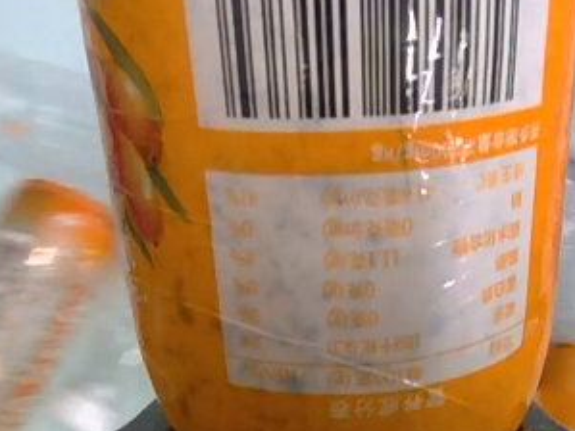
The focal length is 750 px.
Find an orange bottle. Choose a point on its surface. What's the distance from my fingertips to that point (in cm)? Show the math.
Where the fingertips would meet: at (349, 382), depth: about 14.9 cm
Orange bottle: at (333, 22), depth: about 6.8 cm
Forward = object depth - fingertip depth = 6.8 - 14.9 = -8.1 cm
Right of the fingertips: about 0.0 cm
Down from the fingertips: about -4.2 cm
Distance = sqrt(forward^2 + right^2 + down^2) = sqrt((-8.1)^2 + 0.0^2 + (-4.2)^2) = 9.1 cm
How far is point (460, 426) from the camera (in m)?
0.094
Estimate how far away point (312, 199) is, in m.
0.076
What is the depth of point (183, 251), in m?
0.082
